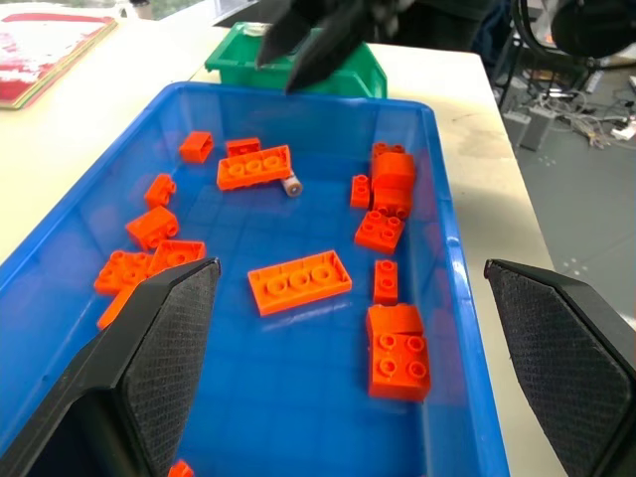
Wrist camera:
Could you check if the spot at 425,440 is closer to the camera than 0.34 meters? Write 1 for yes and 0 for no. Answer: 1
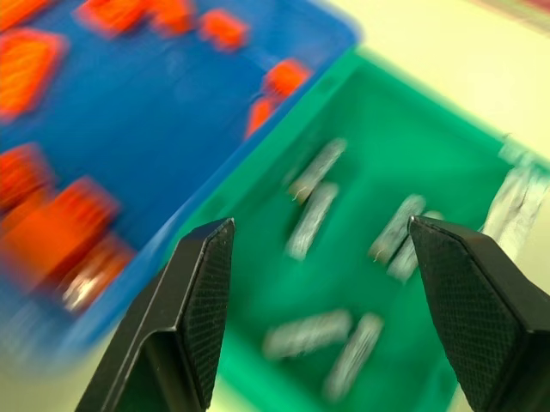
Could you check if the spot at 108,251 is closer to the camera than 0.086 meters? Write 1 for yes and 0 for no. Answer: 0
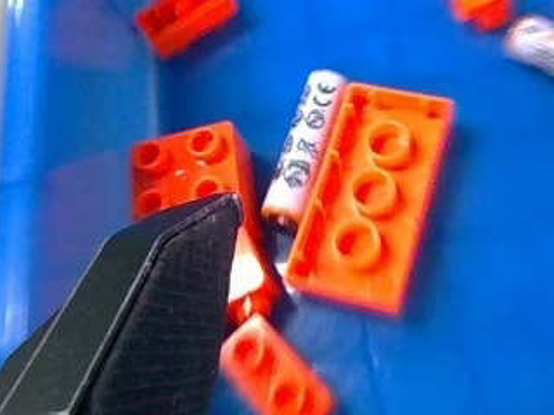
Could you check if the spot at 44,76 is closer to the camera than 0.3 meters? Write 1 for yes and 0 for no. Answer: 1
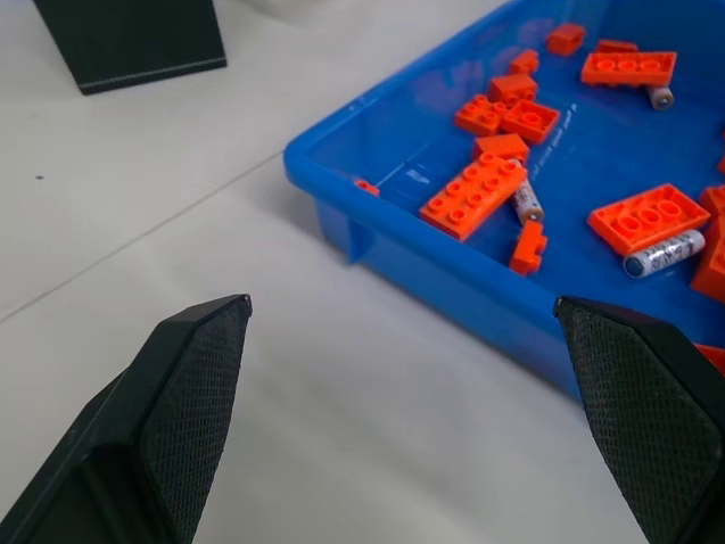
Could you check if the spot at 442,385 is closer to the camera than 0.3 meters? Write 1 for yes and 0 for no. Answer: 1
